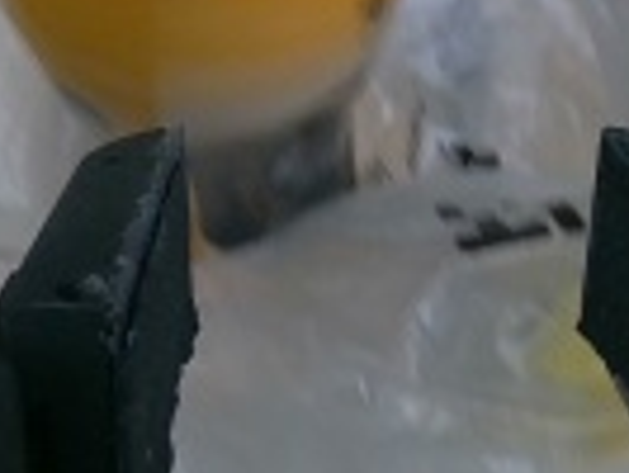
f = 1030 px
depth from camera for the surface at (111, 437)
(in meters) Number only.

0.075

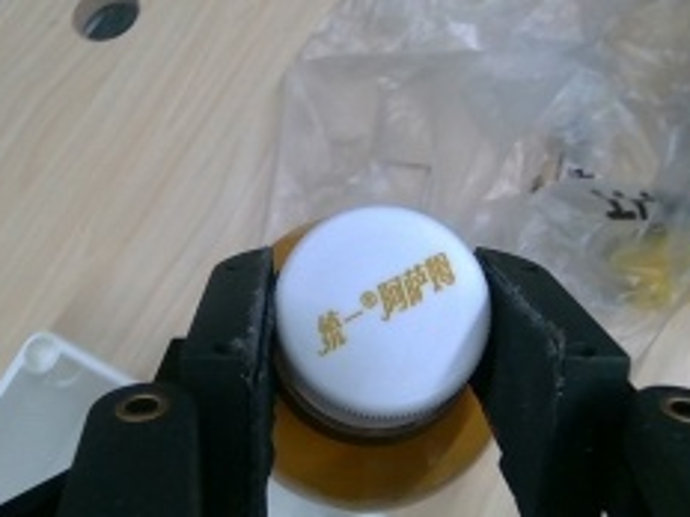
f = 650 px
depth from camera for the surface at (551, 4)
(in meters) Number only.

0.402

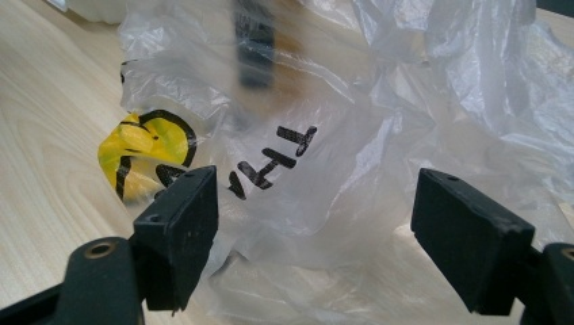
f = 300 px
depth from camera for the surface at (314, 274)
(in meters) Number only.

0.166

